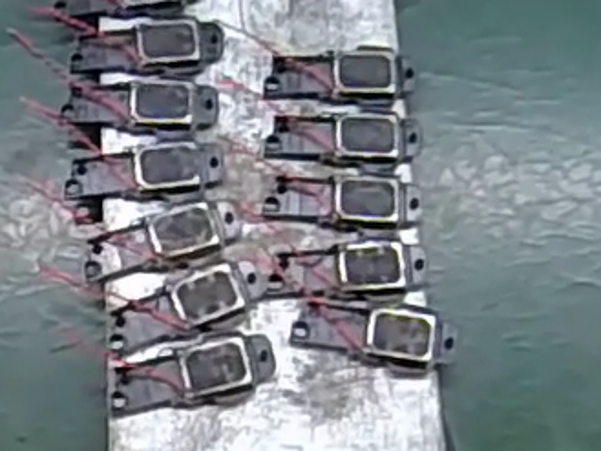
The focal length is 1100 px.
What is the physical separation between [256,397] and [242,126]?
0.228 feet

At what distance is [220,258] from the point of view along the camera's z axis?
267 mm

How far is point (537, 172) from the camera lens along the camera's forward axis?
293 millimetres

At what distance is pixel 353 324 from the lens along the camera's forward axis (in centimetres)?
26.7

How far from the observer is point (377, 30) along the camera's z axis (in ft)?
0.967

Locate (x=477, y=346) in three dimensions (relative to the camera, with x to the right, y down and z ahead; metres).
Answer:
(0.044, 0.030, 0.278)

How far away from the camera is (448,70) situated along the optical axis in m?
0.301

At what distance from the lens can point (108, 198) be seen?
273 millimetres

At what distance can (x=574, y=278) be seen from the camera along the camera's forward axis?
0.286 m

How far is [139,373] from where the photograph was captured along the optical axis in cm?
25.8

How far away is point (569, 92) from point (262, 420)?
0.125 m

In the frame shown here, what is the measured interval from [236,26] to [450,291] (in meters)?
0.090

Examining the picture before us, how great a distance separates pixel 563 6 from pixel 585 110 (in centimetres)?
3.2

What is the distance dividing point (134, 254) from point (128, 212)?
0.039 feet

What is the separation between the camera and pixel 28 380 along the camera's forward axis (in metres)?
0.266

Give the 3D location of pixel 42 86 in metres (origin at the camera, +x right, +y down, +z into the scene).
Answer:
(-0.069, -0.037, 0.291)

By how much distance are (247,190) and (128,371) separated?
5.4 cm

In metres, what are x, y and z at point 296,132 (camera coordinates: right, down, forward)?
(-0.001, -0.024, 0.282)
